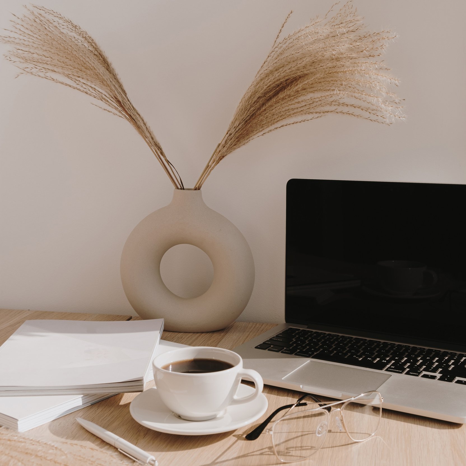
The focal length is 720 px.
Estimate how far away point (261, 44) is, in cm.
113.2
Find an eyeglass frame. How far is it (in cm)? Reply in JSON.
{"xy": [301, 403], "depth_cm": 78.0}
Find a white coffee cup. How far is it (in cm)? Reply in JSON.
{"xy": [202, 384], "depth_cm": 71.9}
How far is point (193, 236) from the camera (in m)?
1.063
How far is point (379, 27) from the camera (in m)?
1.067
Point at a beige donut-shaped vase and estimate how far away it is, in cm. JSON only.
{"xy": [202, 237], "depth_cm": 106.0}
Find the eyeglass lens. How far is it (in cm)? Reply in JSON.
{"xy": [299, 435], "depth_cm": 72.6}
